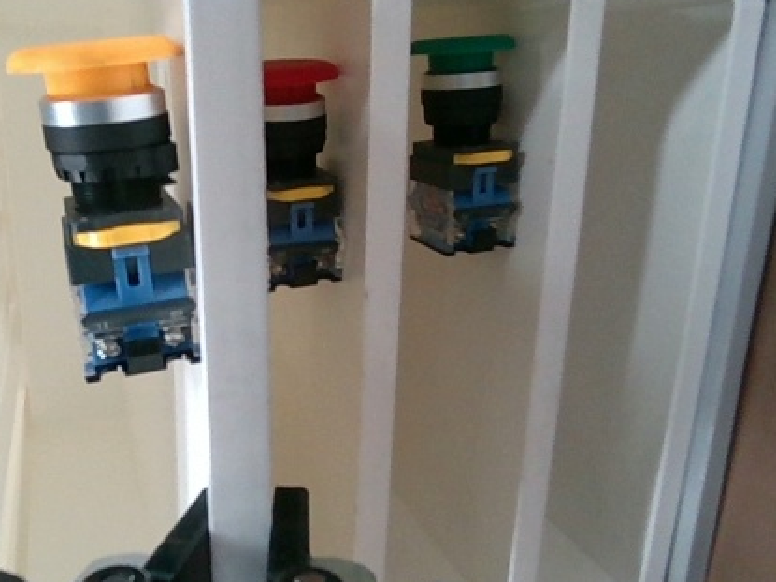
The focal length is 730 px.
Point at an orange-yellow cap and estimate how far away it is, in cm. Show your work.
Location: (101, 68)
Edges: (92, 42), (98, 98)
Size in pixels = sqrt((98 - 92)**2 + (98 - 42)**2) = 56 px
Actual size ~ 1.2 cm
Distance = focal length * actual size / size in pixels = 730 * 1.2 / 56 = 15.6 cm
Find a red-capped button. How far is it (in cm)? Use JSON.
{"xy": [292, 77], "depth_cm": 23.6}
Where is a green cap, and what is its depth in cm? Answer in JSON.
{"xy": [455, 53], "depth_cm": 24.8}
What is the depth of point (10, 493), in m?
0.302
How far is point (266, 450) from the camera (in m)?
0.134
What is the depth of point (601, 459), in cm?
32.4
